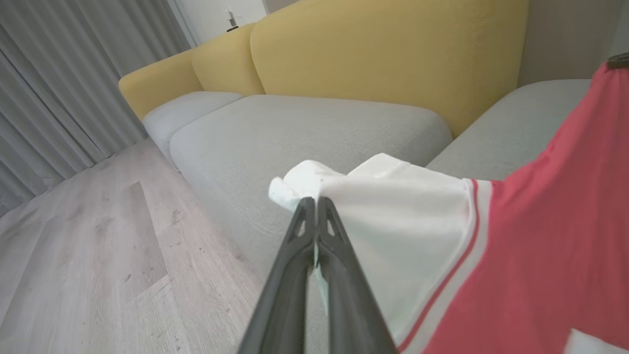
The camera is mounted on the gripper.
depth from camera for the surface at (170, 199)
No need to be exact.
=> approximately 1.4 m
The surface at (181, 121) is it farther from camera than the surface at (128, 68)? Return a boolean.
=> false
What distance separates the surface at (458, 35) from the camera? No need to be exact.
=> approximately 0.5 m
Is the surface at (529, 126) nearer than 0.2 m to the camera or not? Return a boolean.
=> false
Which is farther out, the surface at (149, 147) or the surface at (442, 136)?
=> the surface at (149, 147)
Could you work out the distance between the surface at (442, 136) and the surface at (458, 35)? No need to be exact.
=> approximately 0.2 m
how far apart the surface at (170, 199) and the surface at (149, 147)
No need to be exact.
=> approximately 1.5 m
For the log: distance between the surface at (128, 68) and the surface at (529, 126)? No need to be exact.
=> approximately 3.4 m
